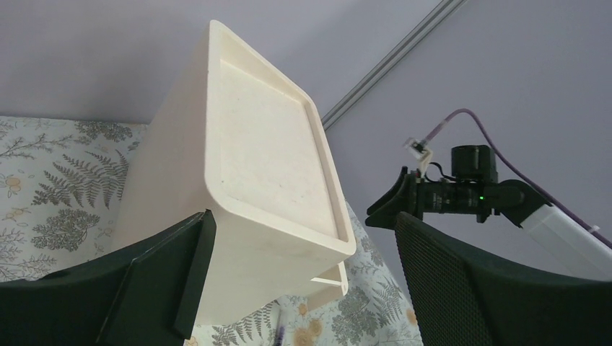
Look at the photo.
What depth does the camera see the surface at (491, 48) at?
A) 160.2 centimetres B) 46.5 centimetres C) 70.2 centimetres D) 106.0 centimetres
C) 70.2 centimetres
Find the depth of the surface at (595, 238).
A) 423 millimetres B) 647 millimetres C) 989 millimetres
A) 423 millimetres
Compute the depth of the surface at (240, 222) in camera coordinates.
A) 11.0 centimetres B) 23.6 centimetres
B) 23.6 centimetres
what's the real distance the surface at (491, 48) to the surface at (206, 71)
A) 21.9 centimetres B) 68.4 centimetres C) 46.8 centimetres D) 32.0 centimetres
B) 68.4 centimetres
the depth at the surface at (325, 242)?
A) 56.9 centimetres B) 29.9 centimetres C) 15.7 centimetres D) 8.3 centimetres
B) 29.9 centimetres
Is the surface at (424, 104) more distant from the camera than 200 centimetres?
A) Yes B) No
B) No
